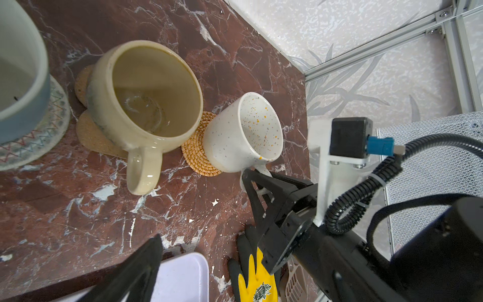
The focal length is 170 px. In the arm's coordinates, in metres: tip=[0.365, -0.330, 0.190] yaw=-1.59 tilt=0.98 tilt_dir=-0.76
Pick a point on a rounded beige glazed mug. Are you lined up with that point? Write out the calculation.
Rounded beige glazed mug: pixel (146, 96)
Going straight down, the gripper lands at: (139, 214)
Offset right in the picture: about -0.008 m (measured in the arm's xy plane; from this camera angle, the point appears right of the landing spot)
Offset up in the picture: about 0.145 m
Picture right, in the arm's axes = (cos(yaw), sin(yaw)) = (cos(-1.59), sin(-1.59)) = (-0.019, -1.000)
Picture up, in the arm's axes = (-sin(yaw), cos(yaw)) = (1.000, -0.019)
Move = offset right * picture right + offset up * picture up = -0.008 * (-0.019, -1.000) + 0.145 * (1.000, -0.019) = (0.145, 0.005) m
New position = tip + move = (0.365, -0.330) + (0.145, 0.005) = (0.510, -0.325) m
Distance to move = sqrt(0.145^2 + 0.005^2) = 0.145 m
Lined up (within 0.02 m)? 0.145 >= 0.02, so no
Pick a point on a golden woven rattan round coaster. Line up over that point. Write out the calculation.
Golden woven rattan round coaster: pixel (195, 154)
Going straight down, the gripper lands at: (139, 214)
Offset right in the picture: about 0.071 m
Offset up in the picture: about 0.079 m
Picture right, in the arm's axes = (cos(yaw), sin(yaw)) = (cos(-1.59), sin(-1.59)) = (-0.019, -1.000)
Picture up, in the arm's axes = (-sin(yaw), cos(yaw)) = (1.000, -0.019)
Move = offset right * picture right + offset up * picture up = 0.071 * (-0.019, -1.000) + 0.079 * (1.000, -0.019) = (0.078, -0.073) m
New position = tip + move = (0.365, -0.330) + (0.078, -0.073) = (0.443, -0.403) m
Distance to move = sqrt(0.078^2 + (-0.073)^2) = 0.107 m
Lined up before moving (within 0.02 m)? 0.107 >= 0.02, so no
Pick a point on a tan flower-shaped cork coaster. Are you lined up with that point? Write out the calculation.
Tan flower-shaped cork coaster: pixel (88, 136)
Going straight down, the gripper lands at: (139, 214)
Offset right in the picture: about -0.060 m
Offset up in the picture: about 0.082 m
Picture right, in the arm's axes = (cos(yaw), sin(yaw)) = (cos(-1.59), sin(-1.59)) = (-0.019, -1.000)
Picture up, in the arm's axes = (-sin(yaw), cos(yaw)) = (1.000, -0.019)
Move = offset right * picture right + offset up * picture up = -0.060 * (-0.019, -1.000) + 0.082 * (1.000, -0.019) = (0.083, 0.058) m
New position = tip + move = (0.365, -0.330) + (0.083, 0.058) = (0.448, -0.272) m
Distance to move = sqrt(0.083^2 + 0.058^2) = 0.101 m
Lined up (within 0.02 m)? 0.101 >= 0.02, so no
